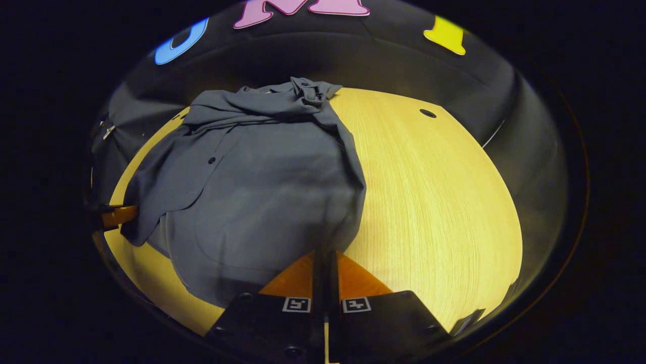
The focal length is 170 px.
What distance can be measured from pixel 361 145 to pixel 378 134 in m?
0.055

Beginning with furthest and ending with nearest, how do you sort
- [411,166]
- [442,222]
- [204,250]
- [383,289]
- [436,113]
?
[436,113], [411,166], [442,222], [204,250], [383,289]

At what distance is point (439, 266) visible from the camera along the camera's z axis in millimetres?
122

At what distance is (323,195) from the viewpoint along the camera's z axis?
178 millimetres

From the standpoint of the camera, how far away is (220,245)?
13.7 cm

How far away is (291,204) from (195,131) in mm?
314

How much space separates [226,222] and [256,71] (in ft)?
1.702

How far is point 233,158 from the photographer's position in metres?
0.213

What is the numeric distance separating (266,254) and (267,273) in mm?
22

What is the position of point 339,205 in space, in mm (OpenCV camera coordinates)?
(17, 23, 172)

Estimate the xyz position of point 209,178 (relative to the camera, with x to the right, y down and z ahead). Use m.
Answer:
(-0.162, -0.013, 0.187)

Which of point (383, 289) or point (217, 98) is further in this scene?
point (217, 98)

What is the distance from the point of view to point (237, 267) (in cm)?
12.5

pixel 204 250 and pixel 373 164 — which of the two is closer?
pixel 204 250

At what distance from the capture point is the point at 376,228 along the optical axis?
0.158m

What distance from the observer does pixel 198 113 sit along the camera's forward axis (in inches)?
10.17

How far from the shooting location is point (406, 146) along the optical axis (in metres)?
0.245

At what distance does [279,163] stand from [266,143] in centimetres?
6.1

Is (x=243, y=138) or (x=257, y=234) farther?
(x=243, y=138)

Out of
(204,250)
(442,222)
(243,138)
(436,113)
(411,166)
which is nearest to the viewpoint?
(204,250)

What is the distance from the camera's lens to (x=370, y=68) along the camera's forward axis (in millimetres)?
348

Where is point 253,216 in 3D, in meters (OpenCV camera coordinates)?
(-0.076, 0.037, 0.160)

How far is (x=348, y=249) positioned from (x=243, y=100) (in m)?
0.381
